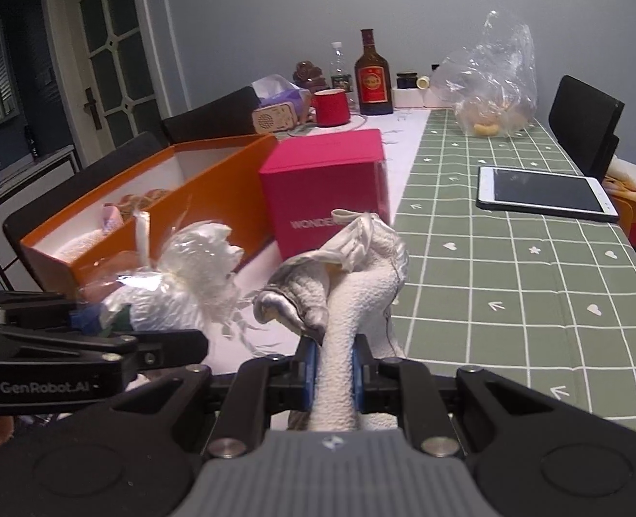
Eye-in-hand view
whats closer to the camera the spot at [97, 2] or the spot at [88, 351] The spot at [88, 351]
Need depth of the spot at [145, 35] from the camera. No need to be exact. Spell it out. One hundred eighteen centimetres
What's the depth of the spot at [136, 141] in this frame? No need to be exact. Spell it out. Seventy centimetres
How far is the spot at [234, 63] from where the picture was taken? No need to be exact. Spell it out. One hundred seventeen centimetres
